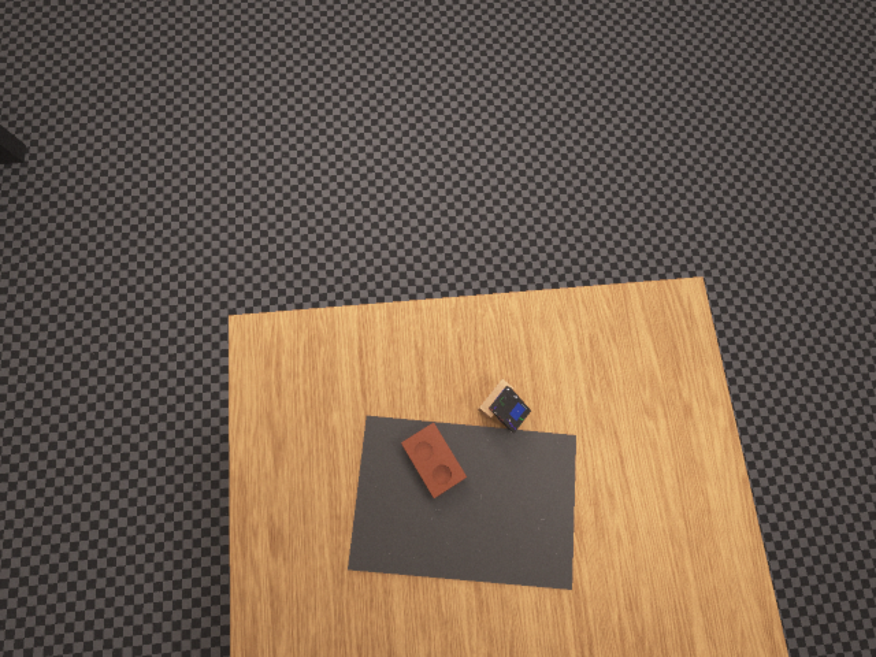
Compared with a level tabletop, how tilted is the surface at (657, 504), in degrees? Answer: 0
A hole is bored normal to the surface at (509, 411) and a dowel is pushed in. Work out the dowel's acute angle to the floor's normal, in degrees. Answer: 37
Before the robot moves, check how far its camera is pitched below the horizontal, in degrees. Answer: 76
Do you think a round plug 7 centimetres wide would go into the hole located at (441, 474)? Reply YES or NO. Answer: NO
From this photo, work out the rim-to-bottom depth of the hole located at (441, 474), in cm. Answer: 1
